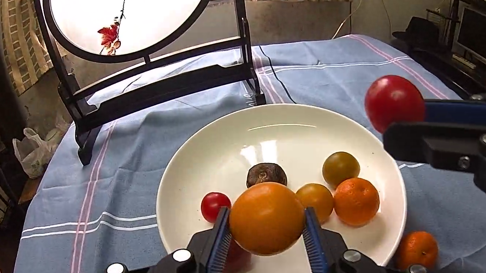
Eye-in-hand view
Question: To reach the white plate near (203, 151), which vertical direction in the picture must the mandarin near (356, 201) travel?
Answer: Up

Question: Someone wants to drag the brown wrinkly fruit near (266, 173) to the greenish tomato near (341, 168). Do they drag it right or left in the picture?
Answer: Right

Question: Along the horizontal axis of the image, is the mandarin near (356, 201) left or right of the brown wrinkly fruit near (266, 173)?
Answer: Right

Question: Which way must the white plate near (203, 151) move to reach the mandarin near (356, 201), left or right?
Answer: Right

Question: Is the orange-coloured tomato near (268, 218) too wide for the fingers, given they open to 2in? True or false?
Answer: False

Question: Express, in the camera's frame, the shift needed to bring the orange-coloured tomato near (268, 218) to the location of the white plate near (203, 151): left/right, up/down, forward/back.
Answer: Left 3in / up 1in / forward 7in

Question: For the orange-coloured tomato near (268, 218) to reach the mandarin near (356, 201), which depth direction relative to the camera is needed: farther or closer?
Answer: Farther

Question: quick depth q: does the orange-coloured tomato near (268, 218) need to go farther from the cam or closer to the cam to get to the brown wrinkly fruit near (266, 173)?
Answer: Farther

